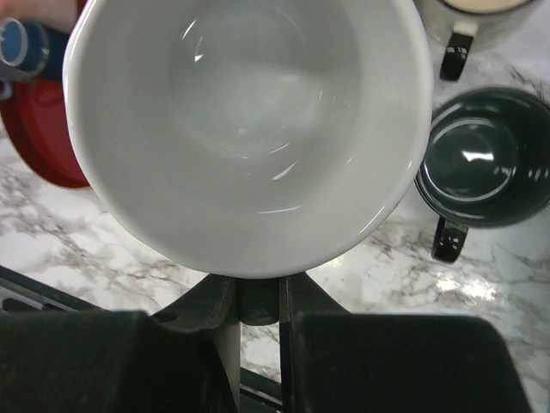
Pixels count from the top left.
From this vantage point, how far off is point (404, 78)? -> 10.1 cm
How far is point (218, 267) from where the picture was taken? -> 10.0 cm
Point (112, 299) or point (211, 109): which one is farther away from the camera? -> point (112, 299)
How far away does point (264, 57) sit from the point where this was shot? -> 14.8 cm
